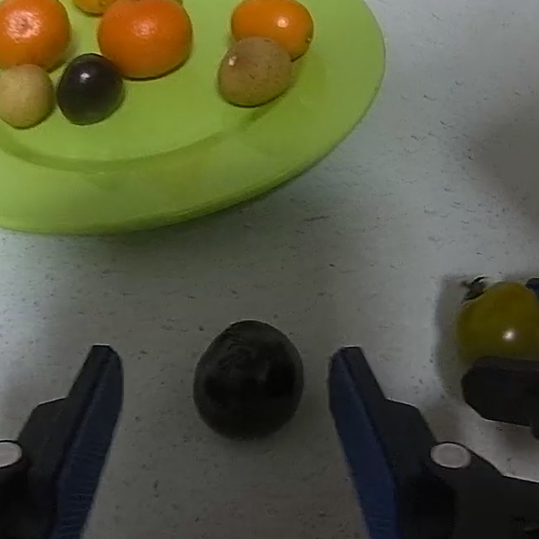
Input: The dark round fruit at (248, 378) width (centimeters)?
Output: I'd estimate 2.7 cm.
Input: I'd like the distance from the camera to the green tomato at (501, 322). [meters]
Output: That's 0.116 m.
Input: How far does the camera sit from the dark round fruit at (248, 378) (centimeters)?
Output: Estimated at 11.4 cm.
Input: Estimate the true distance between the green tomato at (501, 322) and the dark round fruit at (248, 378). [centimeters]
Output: Looks like 6.6 cm.
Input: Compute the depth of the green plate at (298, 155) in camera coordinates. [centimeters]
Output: Roughly 16.2 cm from the viewpoint.
